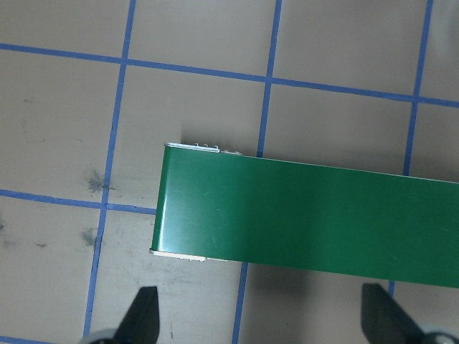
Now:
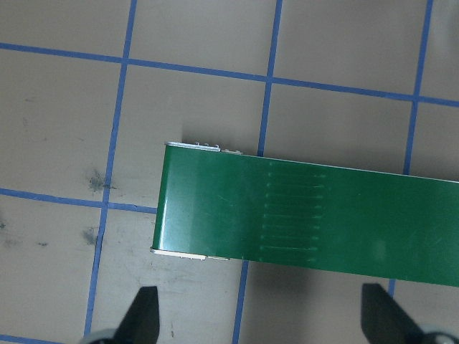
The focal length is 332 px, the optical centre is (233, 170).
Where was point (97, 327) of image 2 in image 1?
[96, 327]
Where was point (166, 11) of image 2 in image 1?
[165, 12]
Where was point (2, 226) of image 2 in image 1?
[1, 227]
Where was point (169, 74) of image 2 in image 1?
[168, 75]
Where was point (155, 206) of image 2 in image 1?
[154, 206]
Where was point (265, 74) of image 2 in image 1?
[264, 75]
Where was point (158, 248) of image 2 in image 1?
[157, 249]
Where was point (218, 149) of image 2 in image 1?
[217, 150]
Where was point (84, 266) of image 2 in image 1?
[83, 268]
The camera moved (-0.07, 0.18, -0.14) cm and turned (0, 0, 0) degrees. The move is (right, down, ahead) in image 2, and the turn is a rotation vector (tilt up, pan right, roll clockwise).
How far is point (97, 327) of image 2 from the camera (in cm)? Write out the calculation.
Match in image 1: (96, 327)
Lens distortion: small
With the camera's turn undone = (96, 327) rotated by (0, 0, 0) degrees = (96, 327)
Disparity in x = 96 − 97 = -1 px, too small to triangulate
Depth by eye ≈ 54.0 cm
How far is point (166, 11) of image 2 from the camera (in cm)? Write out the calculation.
Match in image 1: (165, 12)
Lens distortion: small
With the camera's turn undone = (165, 12) rotated by (0, 0, 0) degrees = (165, 12)
Disparity in x = 165 − 166 = -1 px, too small to triangulate
Depth by eye ≈ 55.0 cm
